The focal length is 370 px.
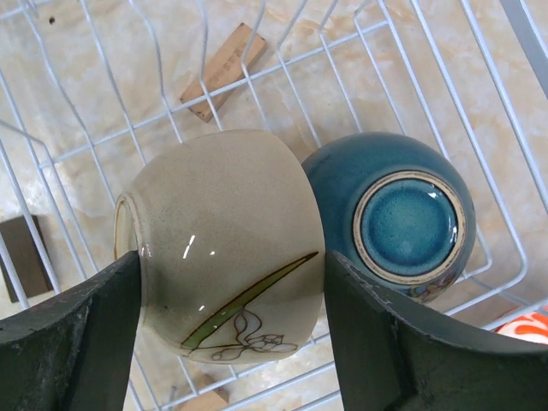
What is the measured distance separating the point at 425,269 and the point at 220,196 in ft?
0.372

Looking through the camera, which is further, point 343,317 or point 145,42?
point 145,42

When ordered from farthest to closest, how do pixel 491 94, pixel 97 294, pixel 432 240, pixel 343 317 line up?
pixel 491 94, pixel 432 240, pixel 343 317, pixel 97 294

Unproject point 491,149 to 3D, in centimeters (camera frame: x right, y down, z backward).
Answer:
(17.1, -4.4, -30.6)

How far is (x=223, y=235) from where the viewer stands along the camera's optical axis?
0.131 m

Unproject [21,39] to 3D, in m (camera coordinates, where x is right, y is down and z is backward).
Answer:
(-0.197, -0.130, -0.273)

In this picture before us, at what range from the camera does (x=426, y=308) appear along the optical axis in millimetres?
94

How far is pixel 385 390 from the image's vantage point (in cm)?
8.8

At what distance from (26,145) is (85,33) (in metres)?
0.098

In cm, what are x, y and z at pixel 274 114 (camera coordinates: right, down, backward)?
(0.0, -7.1, -29.0)

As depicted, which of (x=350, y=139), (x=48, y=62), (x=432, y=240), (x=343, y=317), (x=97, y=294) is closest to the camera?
(x=97, y=294)

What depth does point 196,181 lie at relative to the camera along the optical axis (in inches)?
5.40

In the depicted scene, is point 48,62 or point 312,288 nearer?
point 312,288

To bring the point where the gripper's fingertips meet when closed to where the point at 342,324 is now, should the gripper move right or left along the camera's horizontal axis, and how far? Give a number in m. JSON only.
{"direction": "right", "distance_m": 0.038}

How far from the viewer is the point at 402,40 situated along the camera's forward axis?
0.988 ft

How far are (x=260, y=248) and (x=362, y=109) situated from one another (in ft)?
0.662

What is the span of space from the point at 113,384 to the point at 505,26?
367mm

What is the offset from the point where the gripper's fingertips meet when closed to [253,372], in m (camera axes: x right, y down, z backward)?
(-0.001, 0.107, -0.135)

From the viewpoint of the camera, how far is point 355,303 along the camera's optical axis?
0.110 metres

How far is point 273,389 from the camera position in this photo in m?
0.280

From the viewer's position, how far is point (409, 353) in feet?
0.250

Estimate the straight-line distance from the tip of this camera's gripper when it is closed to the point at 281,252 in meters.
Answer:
0.023

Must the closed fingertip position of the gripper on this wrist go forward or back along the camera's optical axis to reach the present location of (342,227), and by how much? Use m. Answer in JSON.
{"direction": "forward", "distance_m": 0.038}

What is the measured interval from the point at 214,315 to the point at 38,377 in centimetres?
7.0

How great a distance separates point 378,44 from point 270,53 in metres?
0.086

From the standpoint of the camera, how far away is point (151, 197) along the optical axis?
0.449ft

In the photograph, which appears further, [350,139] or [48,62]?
[48,62]
